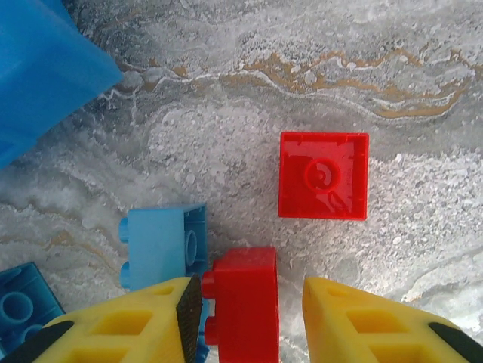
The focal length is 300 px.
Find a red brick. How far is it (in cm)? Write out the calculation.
Pixel: (242, 299)
Edges: (214, 306), (277, 304)
Size in pixels = sqrt((277 - 214)^2 + (306 - 304)^2) = 63 px
Physical size ≈ 2.0 cm
Distance = focal length * physical size / size in pixels = 300 * 2.0 / 63 = 9.5 cm
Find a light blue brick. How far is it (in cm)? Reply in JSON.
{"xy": [160, 246], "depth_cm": 9.5}
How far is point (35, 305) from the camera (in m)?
0.125
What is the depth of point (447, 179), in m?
0.116
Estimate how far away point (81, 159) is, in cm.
13.2
